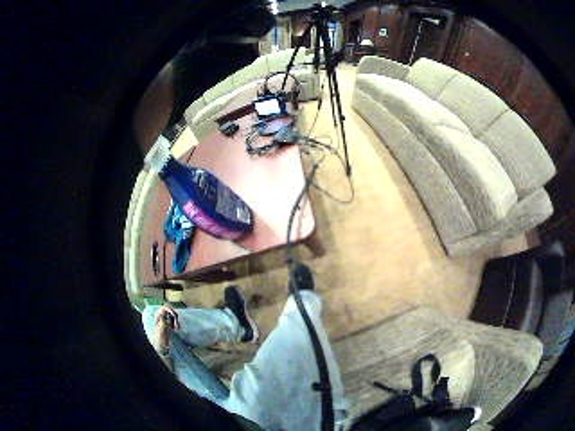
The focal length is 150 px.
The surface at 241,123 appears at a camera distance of 13 in.
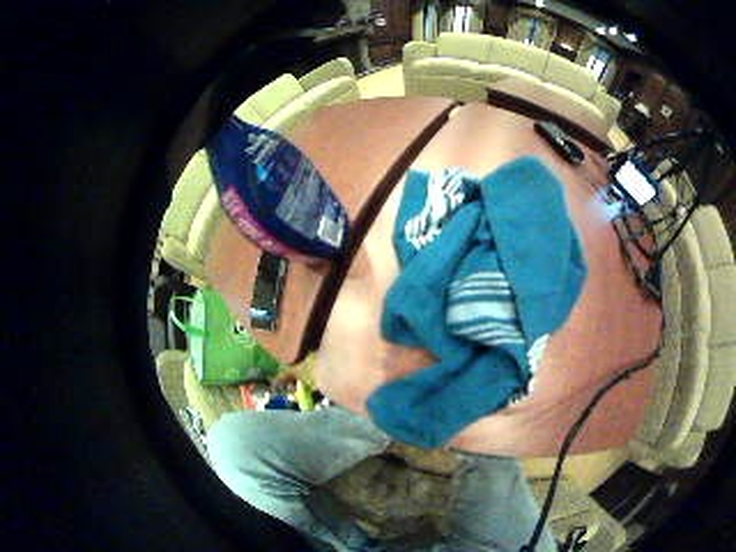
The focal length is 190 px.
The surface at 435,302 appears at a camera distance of 7 in.
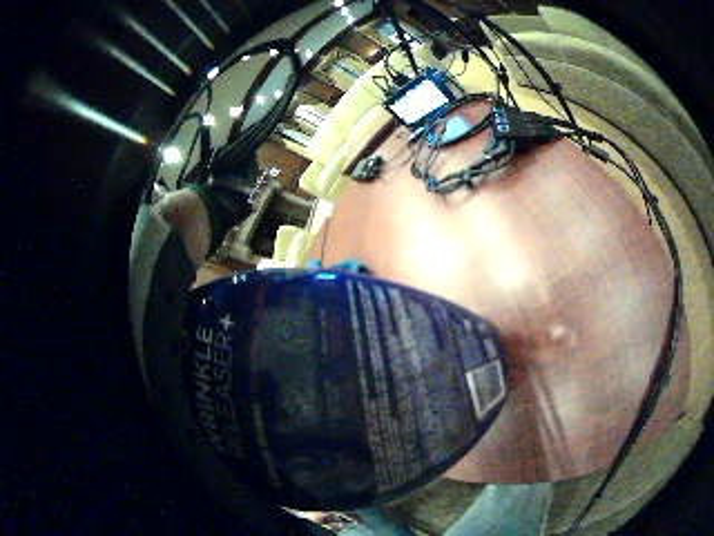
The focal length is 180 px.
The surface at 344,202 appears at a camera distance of 21 in.
